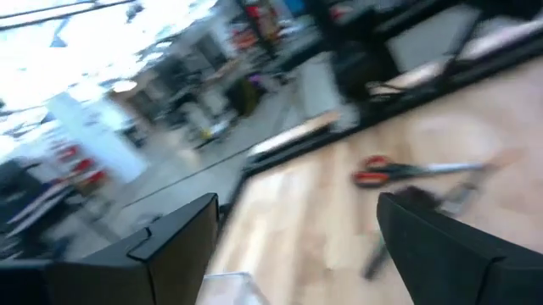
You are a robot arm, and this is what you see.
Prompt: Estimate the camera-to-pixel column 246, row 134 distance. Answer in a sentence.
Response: From the lens, pixel column 246, row 134 is about 4.23 m away.

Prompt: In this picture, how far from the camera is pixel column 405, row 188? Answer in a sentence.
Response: The depth of pixel column 405, row 188 is 0.41 m.

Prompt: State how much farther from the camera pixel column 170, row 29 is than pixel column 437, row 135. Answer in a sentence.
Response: Subtracting the depth of pixel column 437, row 135 from that of pixel column 170, row 29 gives 4.32 m.

